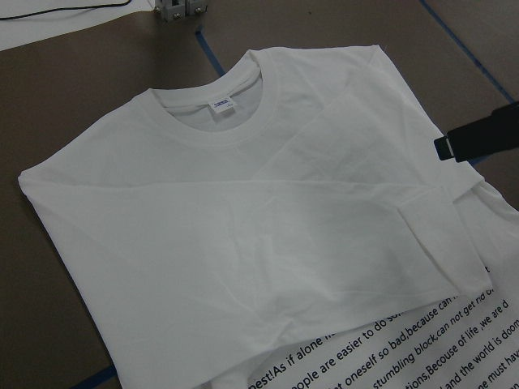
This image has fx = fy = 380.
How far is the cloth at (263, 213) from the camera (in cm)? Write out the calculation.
Real span ≈ 33.3 cm
Edges: (212, 83), (312, 337)
Span in the image = √((312 - 212)² + (337 - 83)²) = 273 px
Depth = focal length · real span / span in the image = 380 · 33.3 / 273 = 46.4 cm
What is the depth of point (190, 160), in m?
0.444
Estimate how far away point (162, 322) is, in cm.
36.5
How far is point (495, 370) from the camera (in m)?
0.404
